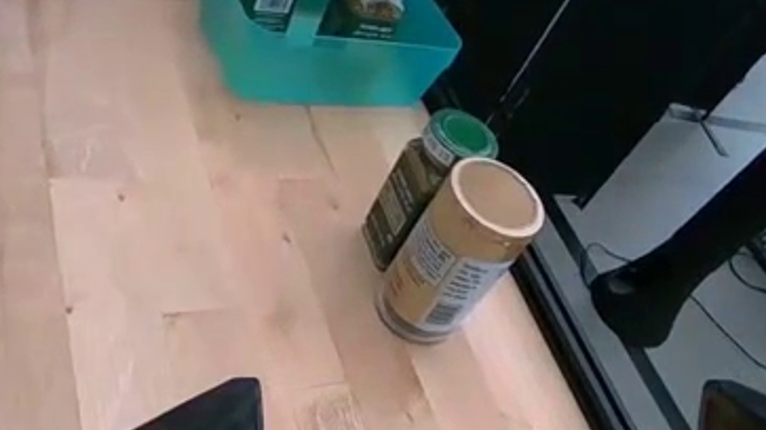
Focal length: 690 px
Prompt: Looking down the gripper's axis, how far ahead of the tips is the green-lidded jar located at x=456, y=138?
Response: About 12.1 inches.

